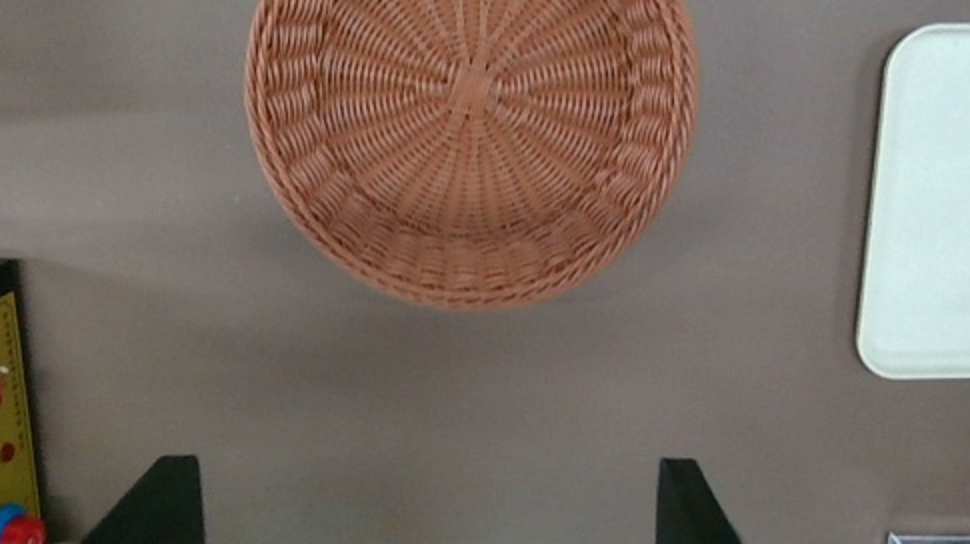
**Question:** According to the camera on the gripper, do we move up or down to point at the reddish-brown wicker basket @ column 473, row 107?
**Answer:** up

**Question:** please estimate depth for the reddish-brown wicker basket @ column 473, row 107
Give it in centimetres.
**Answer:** 54.3

